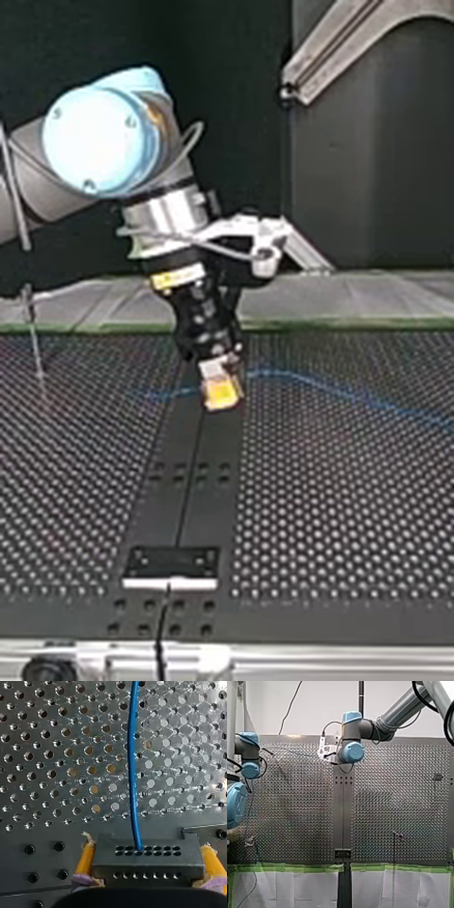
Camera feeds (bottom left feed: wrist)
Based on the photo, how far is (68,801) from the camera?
32.7 cm

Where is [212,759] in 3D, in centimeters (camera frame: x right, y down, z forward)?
(10.2, -3.6, 31.4)

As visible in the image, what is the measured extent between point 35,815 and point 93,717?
11.6 centimetres

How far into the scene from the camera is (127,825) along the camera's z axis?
324mm

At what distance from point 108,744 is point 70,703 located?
0.055 meters

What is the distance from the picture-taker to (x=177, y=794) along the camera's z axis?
1.047ft

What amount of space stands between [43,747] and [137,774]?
0.098 meters

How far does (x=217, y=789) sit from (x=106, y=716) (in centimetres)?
13.5

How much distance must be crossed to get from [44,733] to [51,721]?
14 millimetres

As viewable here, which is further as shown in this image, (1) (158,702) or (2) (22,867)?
(2) (22,867)

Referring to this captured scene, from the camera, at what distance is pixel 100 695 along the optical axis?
0.318m

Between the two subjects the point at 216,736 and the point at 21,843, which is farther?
the point at 21,843

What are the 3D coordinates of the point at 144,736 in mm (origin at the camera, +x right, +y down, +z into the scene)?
(32, -59, 317)

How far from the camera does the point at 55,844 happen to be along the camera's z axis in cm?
32.9

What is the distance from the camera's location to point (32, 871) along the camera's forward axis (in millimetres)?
335

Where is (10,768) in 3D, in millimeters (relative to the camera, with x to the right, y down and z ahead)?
(-102, -26, 328)

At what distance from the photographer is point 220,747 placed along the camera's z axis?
313mm

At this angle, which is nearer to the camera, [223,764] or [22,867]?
[223,764]

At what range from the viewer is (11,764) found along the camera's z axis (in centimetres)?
32.8

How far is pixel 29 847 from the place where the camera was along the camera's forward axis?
1.087 ft

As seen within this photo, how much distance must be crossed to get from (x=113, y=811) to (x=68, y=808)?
4.6 cm
